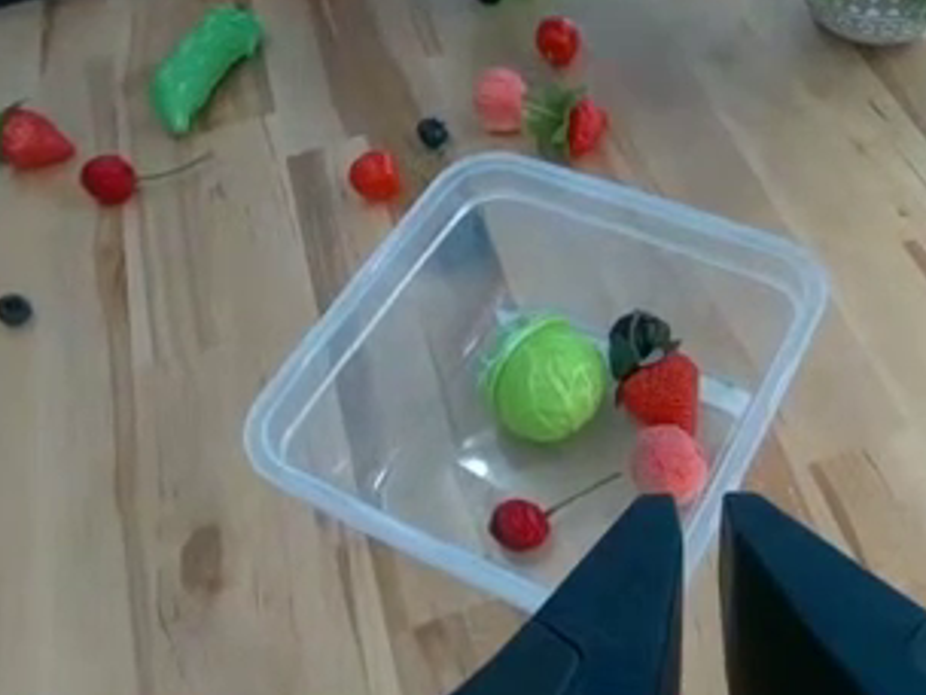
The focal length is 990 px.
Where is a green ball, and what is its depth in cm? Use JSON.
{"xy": [549, 367], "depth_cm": 38.8}
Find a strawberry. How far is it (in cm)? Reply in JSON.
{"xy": [22, 135], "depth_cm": 53.0}
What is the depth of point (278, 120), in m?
0.555
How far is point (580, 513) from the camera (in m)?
0.399
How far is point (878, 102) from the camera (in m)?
0.524
